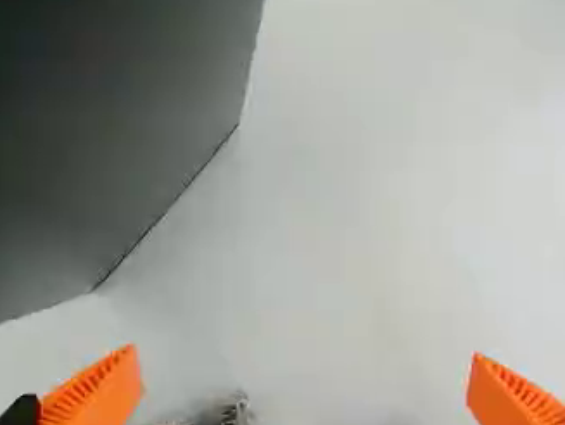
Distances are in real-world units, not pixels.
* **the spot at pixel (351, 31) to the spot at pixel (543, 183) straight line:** 60.7 centimetres
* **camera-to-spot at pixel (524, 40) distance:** 106.7 centimetres
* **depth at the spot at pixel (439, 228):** 97.6 centimetres
